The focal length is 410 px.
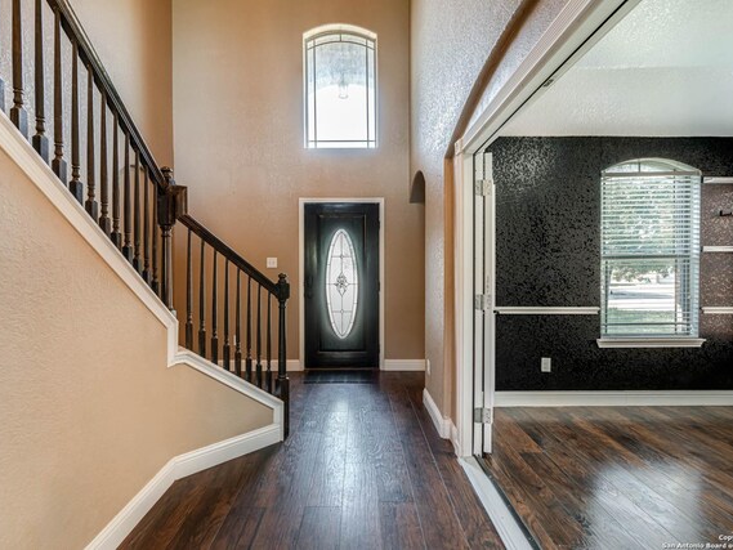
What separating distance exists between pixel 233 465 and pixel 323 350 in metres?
2.42

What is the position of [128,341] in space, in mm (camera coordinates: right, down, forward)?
(-1129, 317, 1929)

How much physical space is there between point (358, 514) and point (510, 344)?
7.43 feet

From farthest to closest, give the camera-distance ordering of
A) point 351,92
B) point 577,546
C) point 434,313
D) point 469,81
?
point 351,92 → point 434,313 → point 469,81 → point 577,546

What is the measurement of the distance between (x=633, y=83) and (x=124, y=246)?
333cm

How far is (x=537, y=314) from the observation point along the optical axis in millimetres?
3768

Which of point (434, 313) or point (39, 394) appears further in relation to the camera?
point (434, 313)

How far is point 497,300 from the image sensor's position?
12.5 feet

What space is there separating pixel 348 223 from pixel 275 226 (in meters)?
0.87

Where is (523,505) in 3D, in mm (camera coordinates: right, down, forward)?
(811, 1192, 2137)

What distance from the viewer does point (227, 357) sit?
2612mm

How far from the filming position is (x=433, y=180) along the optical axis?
3.43 m

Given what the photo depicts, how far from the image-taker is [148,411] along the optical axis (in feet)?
6.86

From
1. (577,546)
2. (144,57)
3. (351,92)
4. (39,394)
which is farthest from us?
(351,92)

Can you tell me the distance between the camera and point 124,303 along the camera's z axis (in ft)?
6.27

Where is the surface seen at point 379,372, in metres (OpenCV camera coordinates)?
(0.15, 1.14, 4.79)

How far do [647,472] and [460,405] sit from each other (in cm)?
116

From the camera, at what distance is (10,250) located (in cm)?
128

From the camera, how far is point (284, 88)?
483cm

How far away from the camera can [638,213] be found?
376cm

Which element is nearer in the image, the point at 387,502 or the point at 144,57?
the point at 387,502

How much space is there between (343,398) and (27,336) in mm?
2865

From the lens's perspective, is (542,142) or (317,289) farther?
(317,289)
